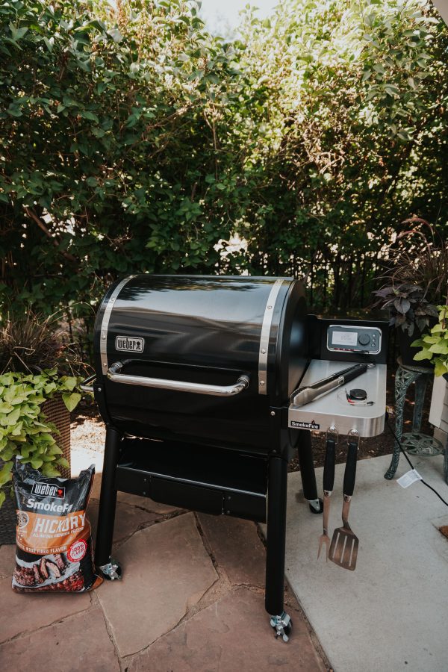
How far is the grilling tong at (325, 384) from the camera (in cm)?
151.8
